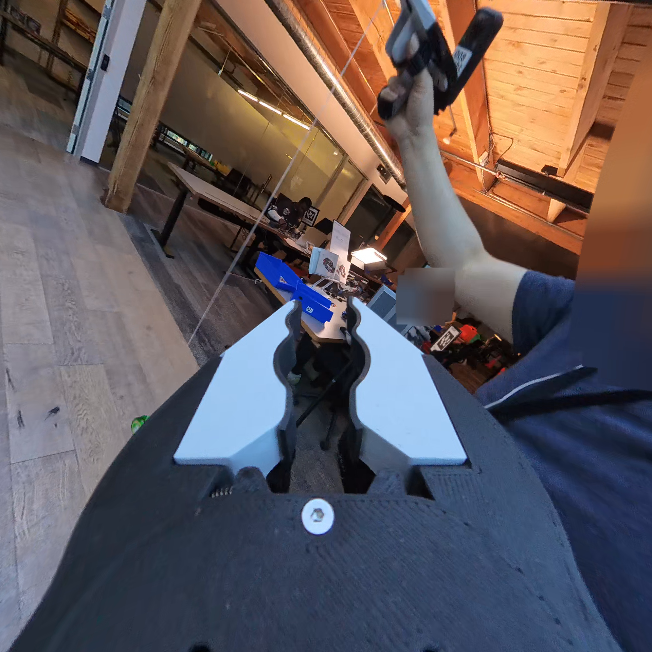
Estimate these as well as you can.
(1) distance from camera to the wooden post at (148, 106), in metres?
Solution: From the viewpoint of this photo, the wooden post at (148, 106) is 2.49 m away.
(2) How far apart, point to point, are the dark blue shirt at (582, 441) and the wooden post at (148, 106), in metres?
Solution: The dark blue shirt at (582, 441) and the wooden post at (148, 106) are 3.59 m apart.
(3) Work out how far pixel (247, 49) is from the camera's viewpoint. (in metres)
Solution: From where the picture was taken, pixel (247, 49) is about 3.76 m away.
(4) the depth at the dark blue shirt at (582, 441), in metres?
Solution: The depth of the dark blue shirt at (582, 441) is 0.25 m.
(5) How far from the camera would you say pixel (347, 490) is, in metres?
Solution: From where the picture was taken, pixel (347, 490) is about 1.14 m away.
